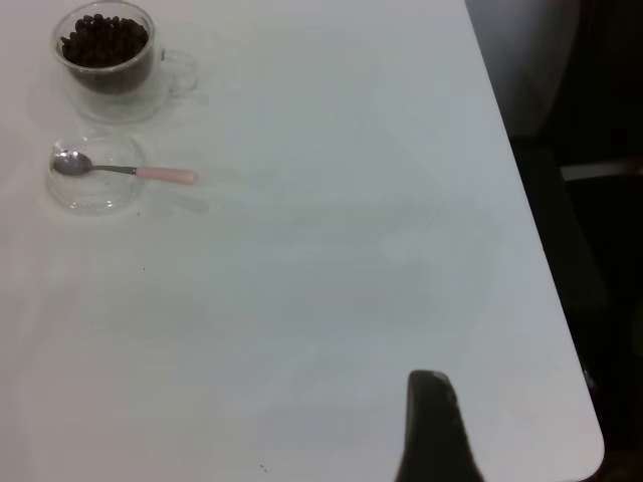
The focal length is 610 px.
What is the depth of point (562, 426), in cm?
45.7
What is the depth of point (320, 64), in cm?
62.3
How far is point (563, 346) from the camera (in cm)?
48.7
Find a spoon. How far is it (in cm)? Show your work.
Position in the image: (70, 163)
Endpoints: (52, 161), (193, 172)
Size in pixels = sqrt((193 - 52)**2 + (172 - 161)**2) = 141 px
Physical size ~ 12.4 cm
Depth = focal length * physical size / size in pixels = 610 * 12.4 / 141 = 53.6 cm
